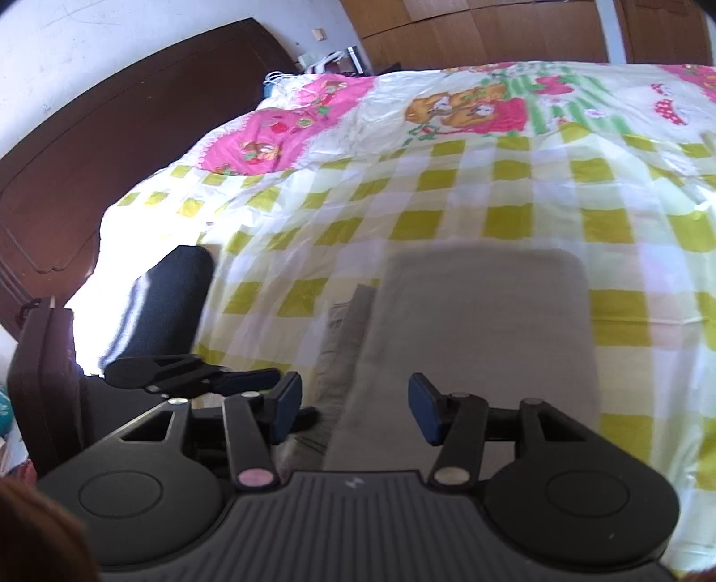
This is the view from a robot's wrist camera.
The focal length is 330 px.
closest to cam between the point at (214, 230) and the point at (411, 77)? The point at (214, 230).
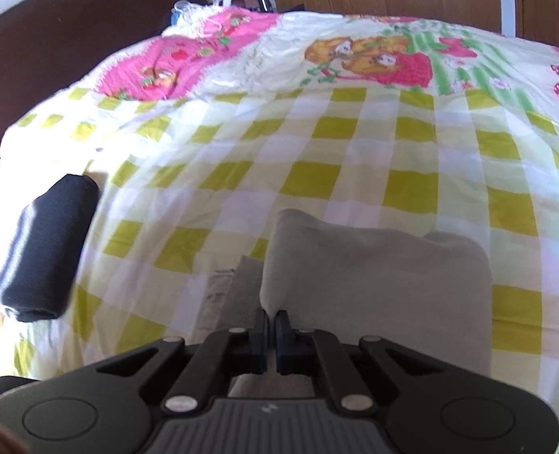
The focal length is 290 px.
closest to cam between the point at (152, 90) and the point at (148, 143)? The point at (148, 143).
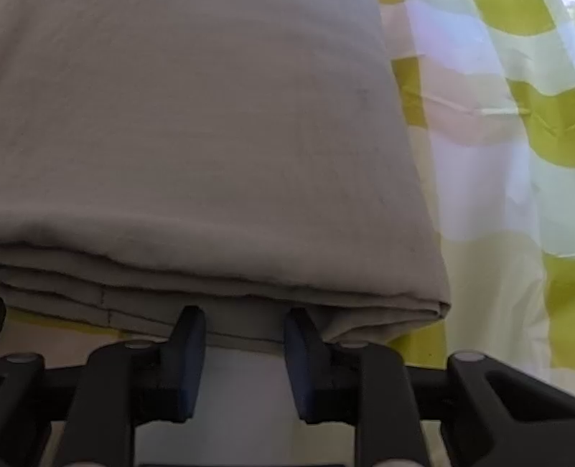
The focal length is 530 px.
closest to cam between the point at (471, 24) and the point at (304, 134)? The point at (304, 134).
